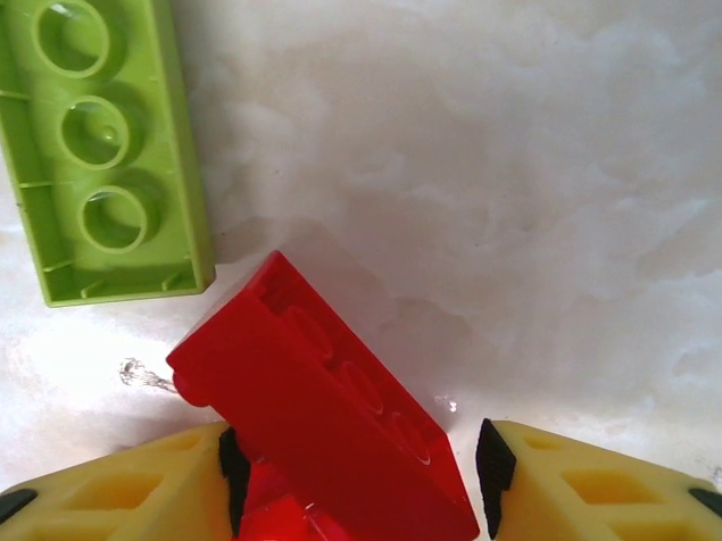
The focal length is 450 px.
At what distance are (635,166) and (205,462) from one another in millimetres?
104

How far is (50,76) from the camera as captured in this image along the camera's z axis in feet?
0.265

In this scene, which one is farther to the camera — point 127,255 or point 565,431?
point 565,431

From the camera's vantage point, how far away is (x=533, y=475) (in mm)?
67

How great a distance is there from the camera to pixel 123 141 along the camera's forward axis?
81mm

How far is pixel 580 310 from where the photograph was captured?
10.6 cm

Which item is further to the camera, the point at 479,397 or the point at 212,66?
the point at 479,397

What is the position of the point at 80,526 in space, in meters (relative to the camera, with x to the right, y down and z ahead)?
(-0.036, 0.033, 0.057)

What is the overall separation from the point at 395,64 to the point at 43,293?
83 millimetres

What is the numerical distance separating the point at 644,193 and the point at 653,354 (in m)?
0.040

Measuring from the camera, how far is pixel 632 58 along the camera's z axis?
9.2 centimetres

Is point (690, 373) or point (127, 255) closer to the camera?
point (127, 255)

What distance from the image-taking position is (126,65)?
3.19 inches

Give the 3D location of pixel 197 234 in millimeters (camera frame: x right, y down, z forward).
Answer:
(-32, -7, 87)

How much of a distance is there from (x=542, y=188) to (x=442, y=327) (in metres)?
0.039

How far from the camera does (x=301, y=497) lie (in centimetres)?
7.8

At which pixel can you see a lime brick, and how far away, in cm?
(105, 144), 8.4 cm

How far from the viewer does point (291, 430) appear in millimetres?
74

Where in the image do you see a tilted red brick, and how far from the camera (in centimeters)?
[315, 394], 7.3 centimeters
